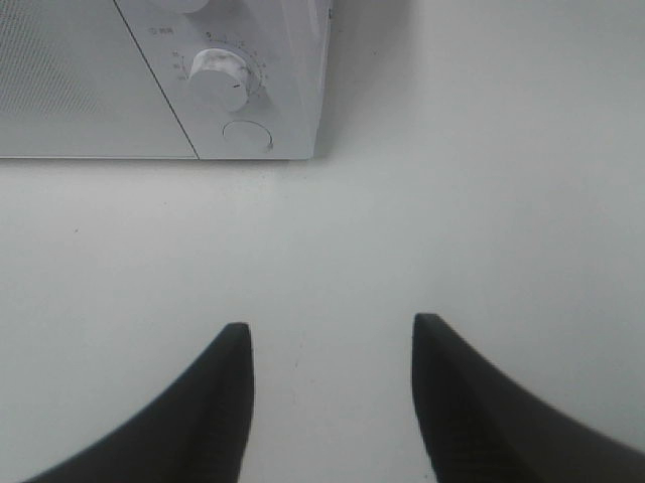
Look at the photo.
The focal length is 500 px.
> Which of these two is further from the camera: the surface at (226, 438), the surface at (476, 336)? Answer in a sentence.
Depth comparison of the surface at (226, 438) and the surface at (476, 336): the farther is the surface at (476, 336).
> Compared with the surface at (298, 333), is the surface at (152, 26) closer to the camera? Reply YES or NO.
YES
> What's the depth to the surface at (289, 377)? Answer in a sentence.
Relative to the camera, the surface at (289, 377) sits at a depth of 32.8 cm.
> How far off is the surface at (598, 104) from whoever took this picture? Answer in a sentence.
From the lens, the surface at (598, 104) is about 41.6 cm away.
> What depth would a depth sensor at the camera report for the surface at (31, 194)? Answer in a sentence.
Seen from the camera, the surface at (31, 194) lies at a depth of 41.5 cm.
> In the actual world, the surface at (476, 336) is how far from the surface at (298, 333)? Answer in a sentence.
The actual distance between the surface at (476, 336) and the surface at (298, 333) is close to 11.7 cm.
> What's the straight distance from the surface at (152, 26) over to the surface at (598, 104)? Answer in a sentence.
Measured point to point, the surface at (152, 26) and the surface at (598, 104) are 34.6 cm apart.
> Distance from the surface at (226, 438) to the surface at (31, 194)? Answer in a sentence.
The segment joining the surface at (31, 194) and the surface at (226, 438) has a length of 39.5 cm.
